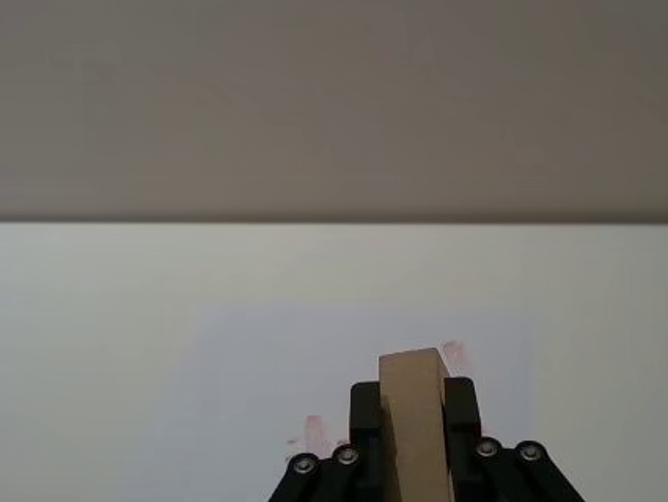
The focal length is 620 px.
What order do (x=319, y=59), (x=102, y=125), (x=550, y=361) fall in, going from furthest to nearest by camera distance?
1. (x=102, y=125)
2. (x=319, y=59)
3. (x=550, y=361)

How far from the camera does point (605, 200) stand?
0.36m

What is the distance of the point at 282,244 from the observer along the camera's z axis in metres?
0.43

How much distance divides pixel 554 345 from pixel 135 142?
0.983ft

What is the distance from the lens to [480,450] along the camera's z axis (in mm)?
150

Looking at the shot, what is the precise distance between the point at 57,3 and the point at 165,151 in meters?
0.11

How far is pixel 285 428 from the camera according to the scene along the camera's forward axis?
33.0 centimetres

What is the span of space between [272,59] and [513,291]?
0.19 m

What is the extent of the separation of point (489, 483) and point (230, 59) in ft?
0.95

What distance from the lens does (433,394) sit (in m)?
0.17

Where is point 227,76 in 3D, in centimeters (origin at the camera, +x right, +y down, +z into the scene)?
(-6.2, -10.2, 36.8)

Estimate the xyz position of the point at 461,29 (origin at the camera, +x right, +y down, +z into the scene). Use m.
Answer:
(0.065, -0.112, 0.306)

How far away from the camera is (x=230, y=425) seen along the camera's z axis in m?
0.34

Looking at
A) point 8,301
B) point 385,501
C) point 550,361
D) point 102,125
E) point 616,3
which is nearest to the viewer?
point 385,501

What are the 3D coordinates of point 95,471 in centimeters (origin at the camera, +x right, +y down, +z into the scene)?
(-12.7, 11.8, 34.5)

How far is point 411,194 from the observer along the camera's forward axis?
0.40 meters

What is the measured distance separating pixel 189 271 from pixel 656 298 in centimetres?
29.7

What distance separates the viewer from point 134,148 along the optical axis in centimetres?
43.5

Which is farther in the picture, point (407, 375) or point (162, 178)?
point (162, 178)

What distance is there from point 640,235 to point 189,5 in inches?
11.42

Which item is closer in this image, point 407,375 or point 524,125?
point 407,375

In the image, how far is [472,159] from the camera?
362 millimetres

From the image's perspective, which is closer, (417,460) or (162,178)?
(417,460)
